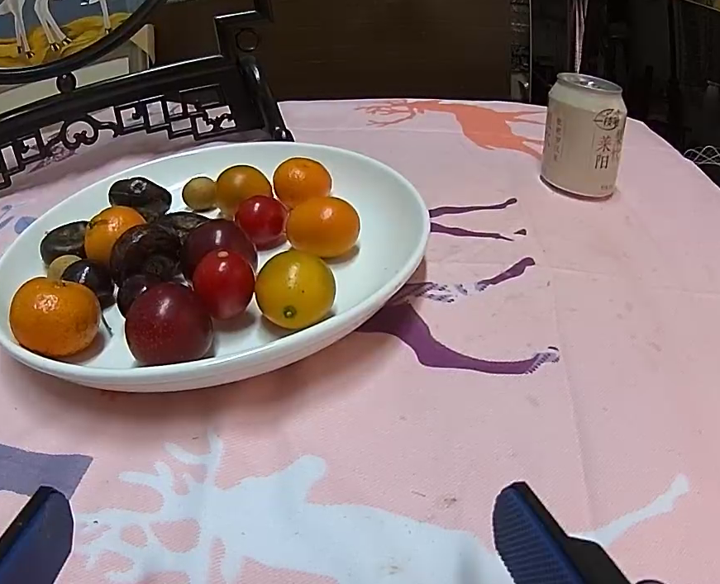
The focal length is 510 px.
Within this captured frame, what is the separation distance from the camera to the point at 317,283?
22.1cm

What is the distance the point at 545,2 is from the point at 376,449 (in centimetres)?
103.9

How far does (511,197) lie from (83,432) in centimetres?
32.1

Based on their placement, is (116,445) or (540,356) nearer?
(116,445)

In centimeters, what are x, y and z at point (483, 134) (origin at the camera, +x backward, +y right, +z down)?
(-48.8, 12.7, -16.0)

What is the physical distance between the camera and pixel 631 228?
0.334 meters

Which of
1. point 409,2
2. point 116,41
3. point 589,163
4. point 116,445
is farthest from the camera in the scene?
point 409,2

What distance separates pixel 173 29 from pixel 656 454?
1253 mm

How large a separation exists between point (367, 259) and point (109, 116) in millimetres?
325

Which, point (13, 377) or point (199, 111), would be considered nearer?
point (13, 377)

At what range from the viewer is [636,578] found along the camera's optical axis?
0.138 metres

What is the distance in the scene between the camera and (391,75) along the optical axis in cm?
108.0

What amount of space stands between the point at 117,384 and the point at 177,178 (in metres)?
0.231

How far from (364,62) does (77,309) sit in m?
1.026

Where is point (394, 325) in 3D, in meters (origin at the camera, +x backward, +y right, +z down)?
(-0.251, 0.017, 0.017)

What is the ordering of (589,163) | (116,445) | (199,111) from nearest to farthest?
(116,445)
(589,163)
(199,111)

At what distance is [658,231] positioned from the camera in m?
0.329

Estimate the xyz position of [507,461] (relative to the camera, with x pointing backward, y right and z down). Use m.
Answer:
(-0.184, 0.059, 0.064)

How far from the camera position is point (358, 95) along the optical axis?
1.112 metres

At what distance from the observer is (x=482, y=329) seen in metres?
0.246

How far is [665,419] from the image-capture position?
0.635 feet

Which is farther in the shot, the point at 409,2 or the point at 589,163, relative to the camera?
the point at 409,2

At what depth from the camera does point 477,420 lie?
0.202 m
